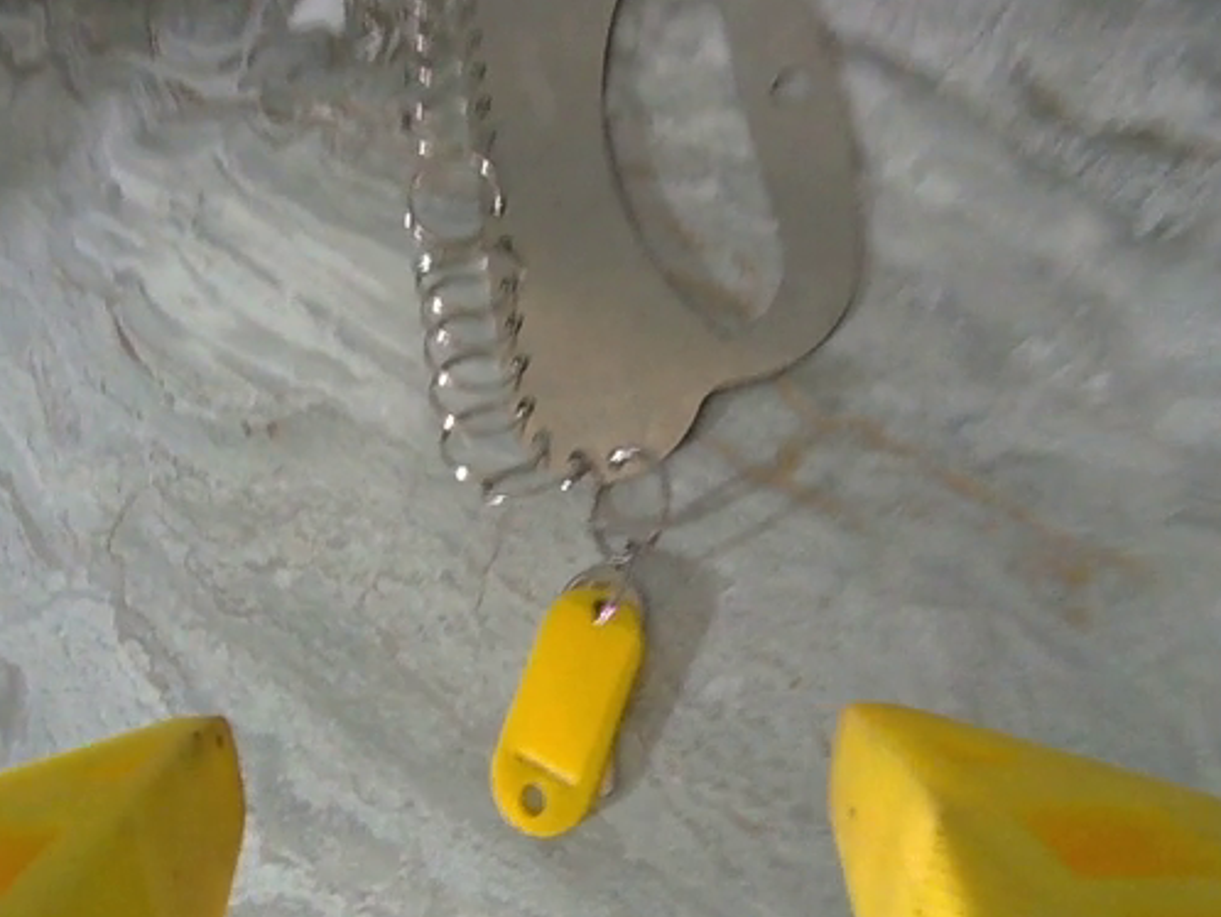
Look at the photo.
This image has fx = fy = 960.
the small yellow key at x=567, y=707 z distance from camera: 7 inches
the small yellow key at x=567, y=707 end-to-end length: 2 inches
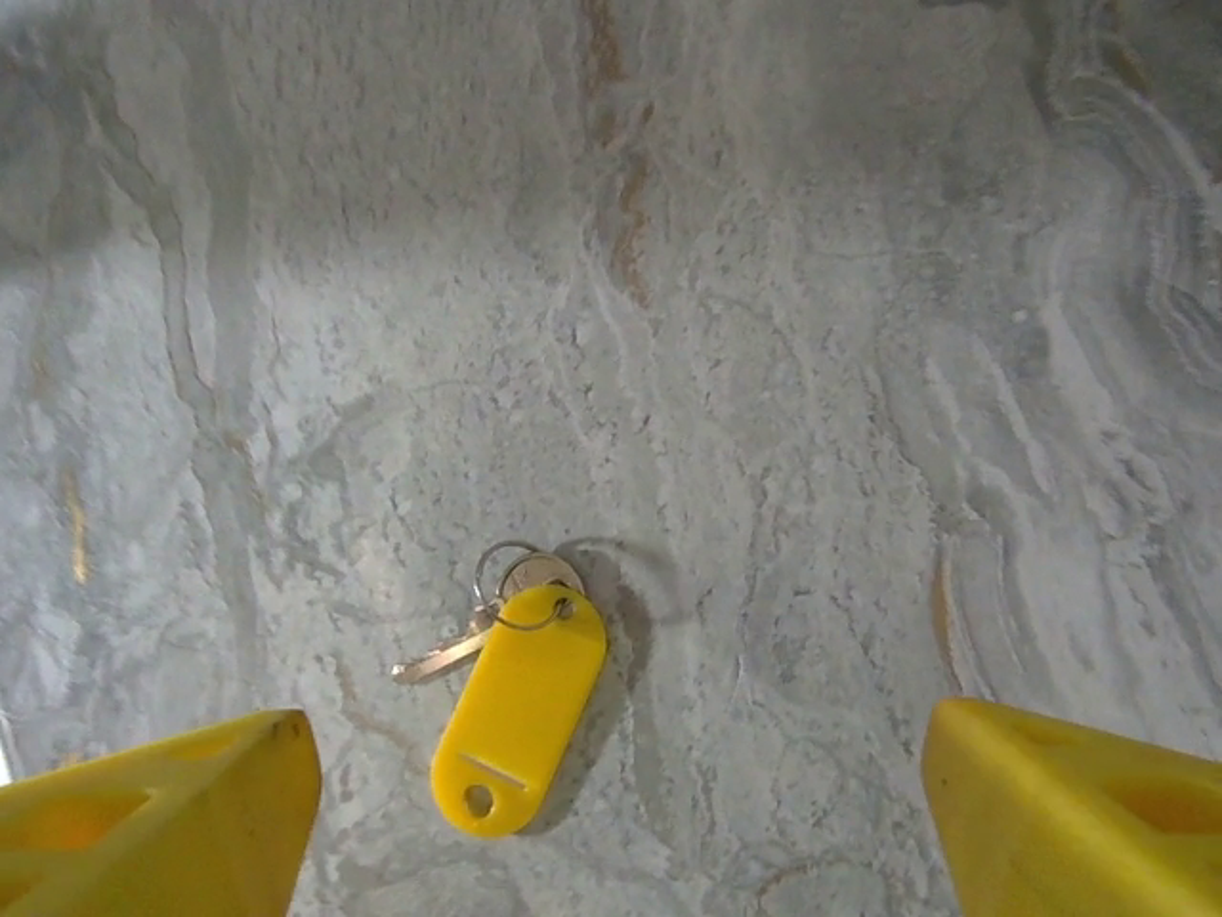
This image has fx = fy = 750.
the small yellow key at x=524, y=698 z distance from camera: 5 inches
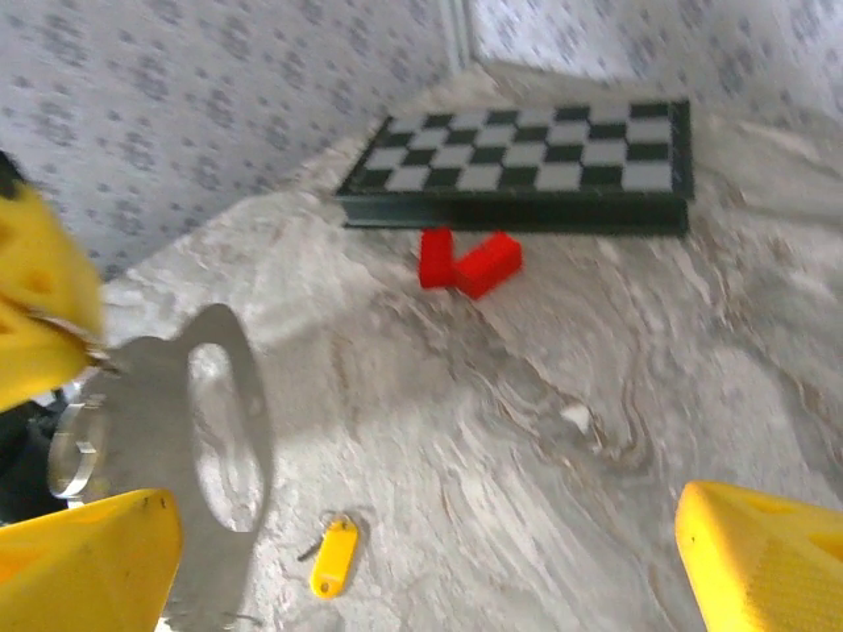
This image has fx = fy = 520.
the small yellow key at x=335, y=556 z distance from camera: 13 inches
